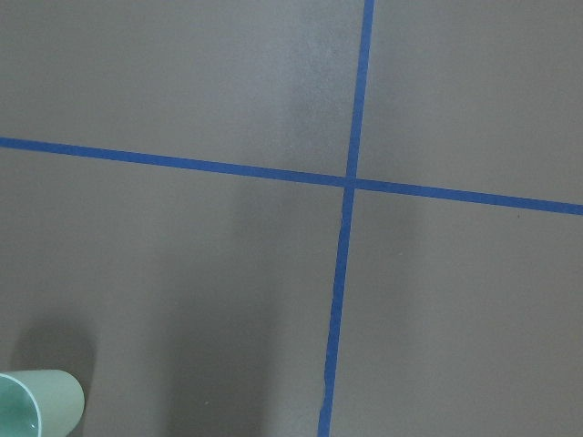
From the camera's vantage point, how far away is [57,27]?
1.449ft

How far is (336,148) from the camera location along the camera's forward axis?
1.357 feet

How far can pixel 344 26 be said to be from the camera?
1.438 ft

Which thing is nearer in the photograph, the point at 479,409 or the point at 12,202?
the point at 479,409

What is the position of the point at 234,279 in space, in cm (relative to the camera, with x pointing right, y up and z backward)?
(-5.3, -5.8, -39.2)

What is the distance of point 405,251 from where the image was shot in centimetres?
39.5

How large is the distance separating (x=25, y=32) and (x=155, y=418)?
0.41m

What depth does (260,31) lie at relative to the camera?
0.44m

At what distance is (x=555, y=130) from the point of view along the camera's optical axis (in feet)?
1.36

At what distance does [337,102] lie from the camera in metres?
0.42

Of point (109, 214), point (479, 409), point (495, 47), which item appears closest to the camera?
point (479, 409)

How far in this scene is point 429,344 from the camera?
1.246 feet

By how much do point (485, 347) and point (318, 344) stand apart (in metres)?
0.15

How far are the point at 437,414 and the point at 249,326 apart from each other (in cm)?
18.3

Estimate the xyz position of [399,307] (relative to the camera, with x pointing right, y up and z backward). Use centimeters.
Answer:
(9.9, -8.3, -38.6)

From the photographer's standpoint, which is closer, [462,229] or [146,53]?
[462,229]

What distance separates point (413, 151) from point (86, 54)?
34.9 centimetres

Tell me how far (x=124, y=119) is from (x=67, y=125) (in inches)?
2.24

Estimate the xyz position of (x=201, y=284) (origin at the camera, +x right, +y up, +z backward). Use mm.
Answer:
(-84, -63, -391)

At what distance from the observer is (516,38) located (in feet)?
1.42

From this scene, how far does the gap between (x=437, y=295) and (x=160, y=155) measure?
11.69 inches

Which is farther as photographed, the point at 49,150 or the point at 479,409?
the point at 49,150

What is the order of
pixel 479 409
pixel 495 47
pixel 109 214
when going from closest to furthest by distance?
pixel 479 409
pixel 109 214
pixel 495 47
